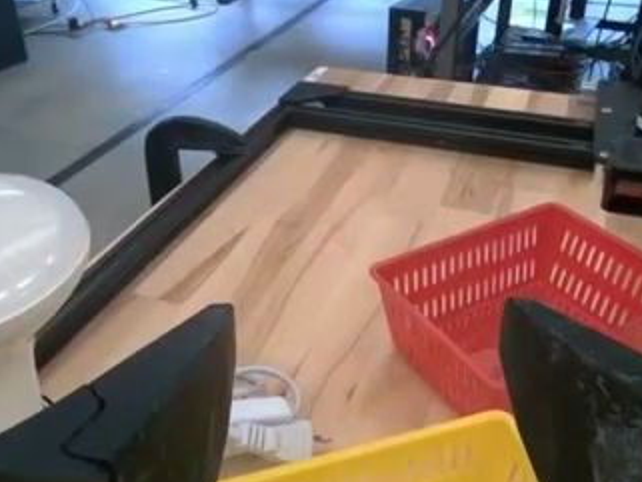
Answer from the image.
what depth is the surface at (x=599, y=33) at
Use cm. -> about 266.0 cm
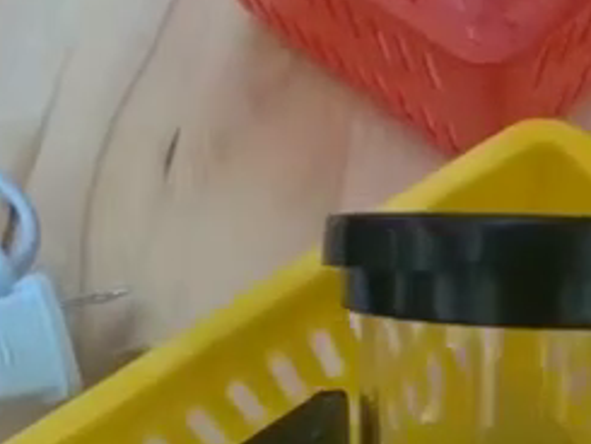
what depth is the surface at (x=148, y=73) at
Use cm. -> about 21.8 cm
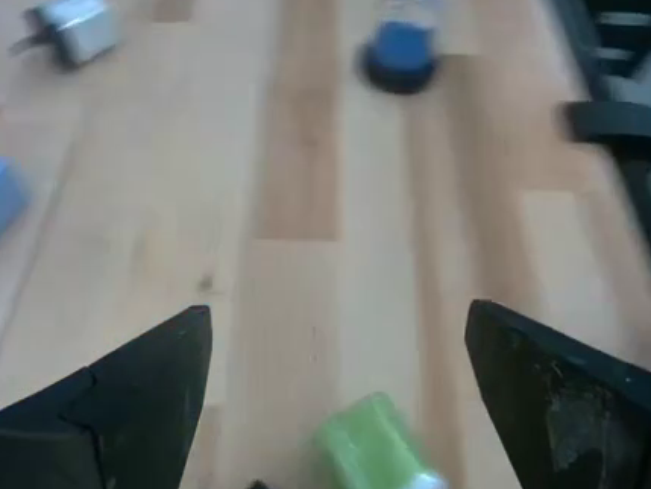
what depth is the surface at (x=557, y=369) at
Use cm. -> about 7.7 cm
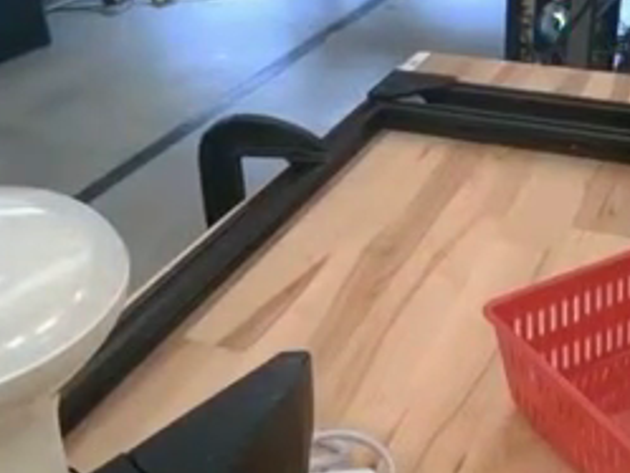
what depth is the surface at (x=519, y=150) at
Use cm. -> about 63.6 cm
